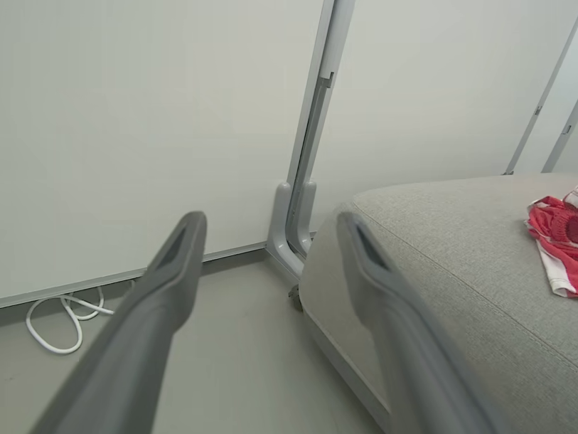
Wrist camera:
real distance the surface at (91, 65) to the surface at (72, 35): 5 cm
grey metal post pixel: (289, 223)
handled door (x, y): handled door not found
